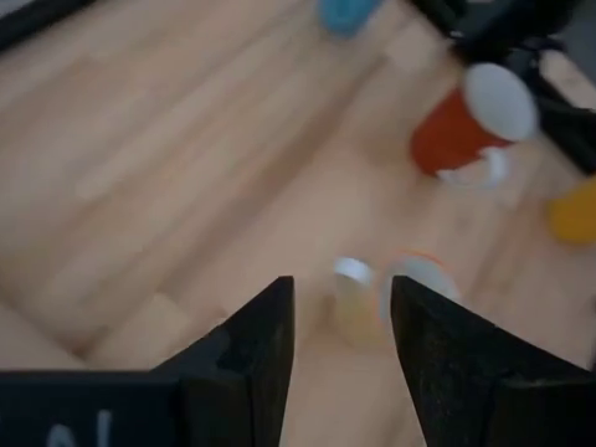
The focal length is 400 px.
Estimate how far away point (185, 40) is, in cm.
44.4
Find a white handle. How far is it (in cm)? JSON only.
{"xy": [494, 154], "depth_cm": 43.1}
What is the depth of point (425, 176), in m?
0.517
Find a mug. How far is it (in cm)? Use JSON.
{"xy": [483, 118], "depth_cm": 40.9}
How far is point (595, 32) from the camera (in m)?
2.360
